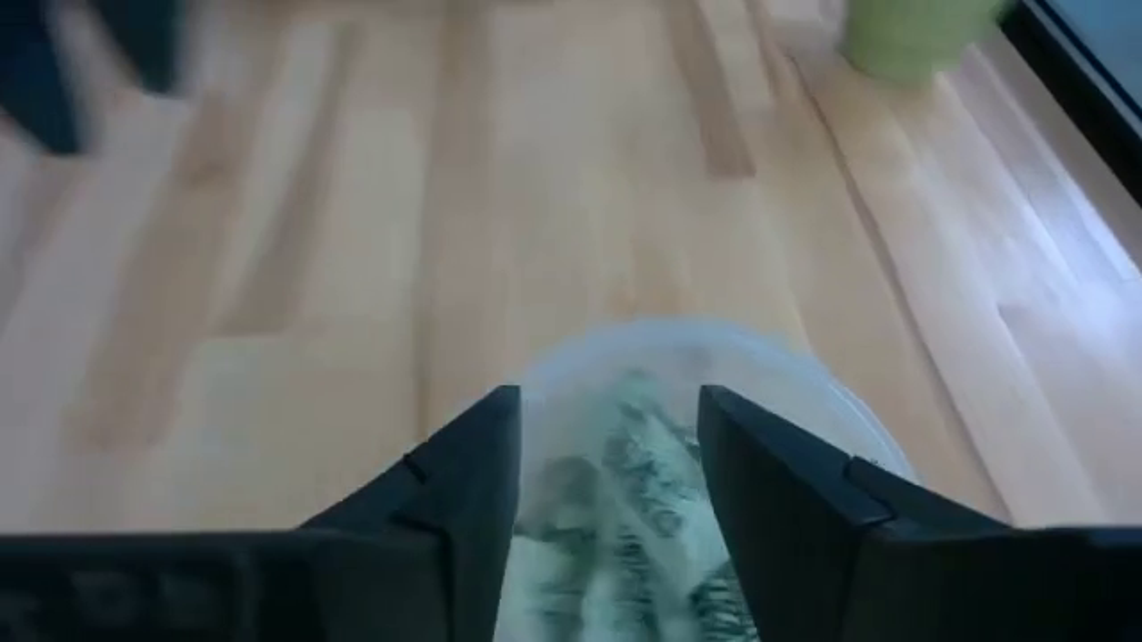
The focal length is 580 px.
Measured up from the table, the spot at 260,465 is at 0 millimetres.
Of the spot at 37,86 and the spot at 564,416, the spot at 37,86 is higher.
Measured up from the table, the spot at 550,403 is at 78 millimetres.
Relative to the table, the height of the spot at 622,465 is 72 millimetres.
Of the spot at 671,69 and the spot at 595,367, the spot at 671,69 is lower.
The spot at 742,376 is 80 millimetres above the table.
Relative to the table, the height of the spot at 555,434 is 74 millimetres.
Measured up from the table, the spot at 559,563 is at 66 millimetres.
